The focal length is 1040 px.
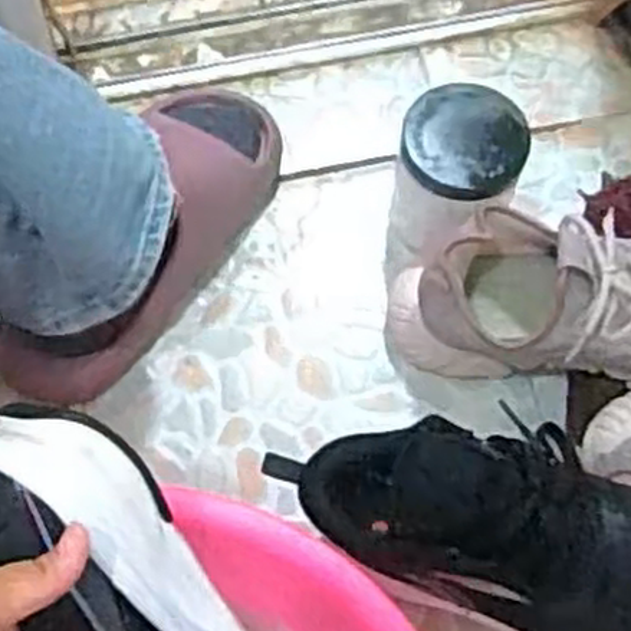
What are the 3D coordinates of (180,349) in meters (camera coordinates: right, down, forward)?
(-0.094, 0.024, 0.721)

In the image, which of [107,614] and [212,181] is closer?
[107,614]

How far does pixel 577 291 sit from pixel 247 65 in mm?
330

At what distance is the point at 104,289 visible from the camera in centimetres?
59.3

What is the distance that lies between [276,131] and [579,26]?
0.26 metres

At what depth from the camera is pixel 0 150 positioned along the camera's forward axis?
49.9cm

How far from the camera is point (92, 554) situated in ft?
1.55

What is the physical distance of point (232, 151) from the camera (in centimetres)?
71.2

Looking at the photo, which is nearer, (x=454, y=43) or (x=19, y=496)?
(x=19, y=496)

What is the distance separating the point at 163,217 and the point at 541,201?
0.970 feet

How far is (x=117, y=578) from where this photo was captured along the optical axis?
1.578 ft

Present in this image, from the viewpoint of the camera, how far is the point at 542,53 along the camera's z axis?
81.1 centimetres

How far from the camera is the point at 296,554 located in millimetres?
540

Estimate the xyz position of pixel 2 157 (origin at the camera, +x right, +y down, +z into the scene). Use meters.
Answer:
(-0.154, -0.078, 0.504)

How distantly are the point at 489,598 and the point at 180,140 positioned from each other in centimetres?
35.5

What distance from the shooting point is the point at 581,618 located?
0.54 m

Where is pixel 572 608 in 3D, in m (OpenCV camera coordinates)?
(0.131, 0.149, 0.537)

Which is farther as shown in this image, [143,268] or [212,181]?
[212,181]

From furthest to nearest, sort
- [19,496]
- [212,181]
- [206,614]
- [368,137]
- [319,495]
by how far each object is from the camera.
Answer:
[368,137], [212,181], [319,495], [206,614], [19,496]

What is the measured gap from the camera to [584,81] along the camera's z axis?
2.639ft

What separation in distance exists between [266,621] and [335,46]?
44.3 centimetres

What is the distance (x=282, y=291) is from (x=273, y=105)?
5.96 inches

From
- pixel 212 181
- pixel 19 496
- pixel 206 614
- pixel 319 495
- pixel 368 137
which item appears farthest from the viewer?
pixel 368 137
